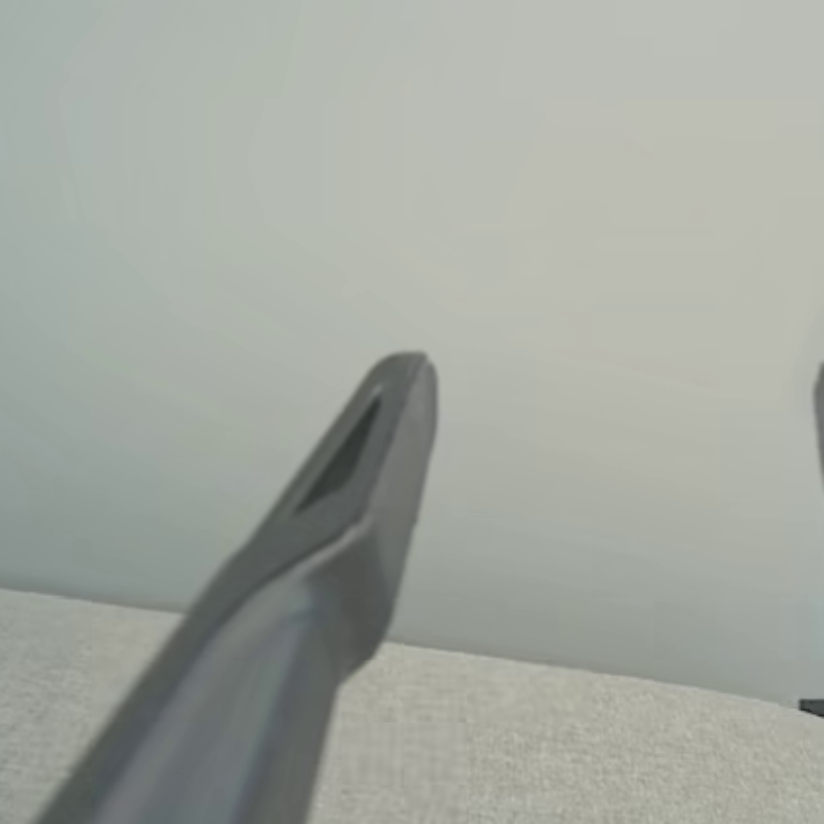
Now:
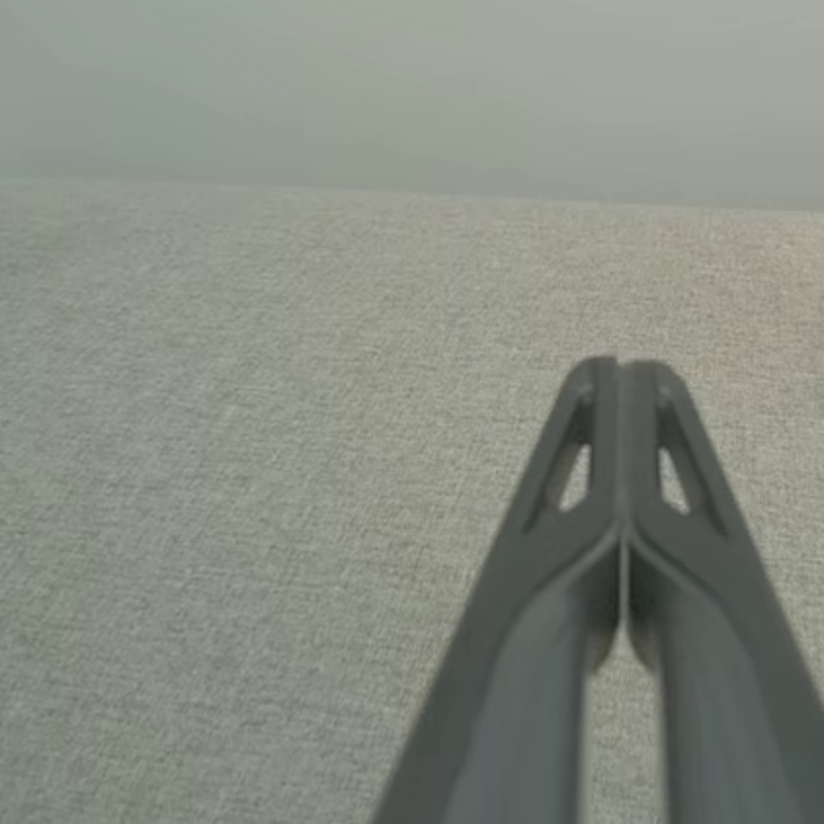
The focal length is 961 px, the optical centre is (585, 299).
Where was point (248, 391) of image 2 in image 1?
out of view
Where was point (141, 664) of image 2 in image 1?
out of view
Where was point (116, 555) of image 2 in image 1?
out of view
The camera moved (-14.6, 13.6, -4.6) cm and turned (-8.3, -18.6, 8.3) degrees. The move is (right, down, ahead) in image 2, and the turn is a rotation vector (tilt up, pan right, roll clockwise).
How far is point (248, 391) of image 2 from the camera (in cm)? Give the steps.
In image 1: out of view, so can't triangulate
Depth by eye: about 33.5 cm
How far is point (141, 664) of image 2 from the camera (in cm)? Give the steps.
In image 1: out of view, so can't triangulate
Depth by eye: about 24.5 cm
